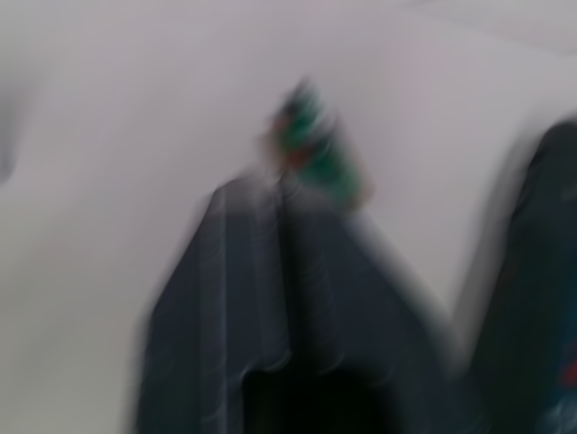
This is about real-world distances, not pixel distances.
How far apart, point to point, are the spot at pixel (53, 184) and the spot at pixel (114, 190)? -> 0.023 m
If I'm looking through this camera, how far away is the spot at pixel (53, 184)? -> 0.214 m
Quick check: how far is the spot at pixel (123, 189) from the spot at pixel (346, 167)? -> 0.079 m
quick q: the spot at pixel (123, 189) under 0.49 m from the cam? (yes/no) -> yes
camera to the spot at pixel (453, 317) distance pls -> 0.197 m
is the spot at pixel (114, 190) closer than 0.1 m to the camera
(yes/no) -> no
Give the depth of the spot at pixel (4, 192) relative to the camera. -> 0.212 m
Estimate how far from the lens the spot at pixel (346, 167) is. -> 0.204 m
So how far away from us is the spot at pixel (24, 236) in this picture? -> 0.203 m
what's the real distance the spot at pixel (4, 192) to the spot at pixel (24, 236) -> 0.021 m
